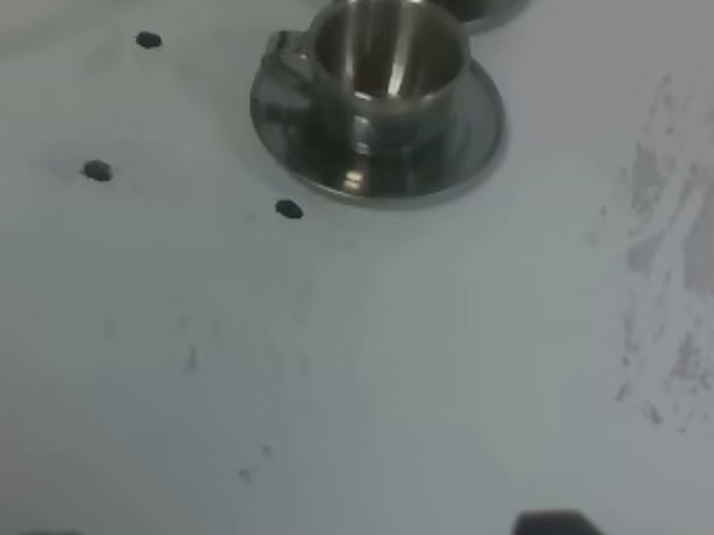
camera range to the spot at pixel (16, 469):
412 mm
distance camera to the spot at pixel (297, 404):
437 mm
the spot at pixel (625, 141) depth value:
532 mm
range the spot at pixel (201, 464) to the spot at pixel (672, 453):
149 mm
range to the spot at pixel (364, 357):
452 mm
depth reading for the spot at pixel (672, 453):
442 mm
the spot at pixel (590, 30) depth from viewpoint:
573 mm
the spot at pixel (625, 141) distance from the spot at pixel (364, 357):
150 mm
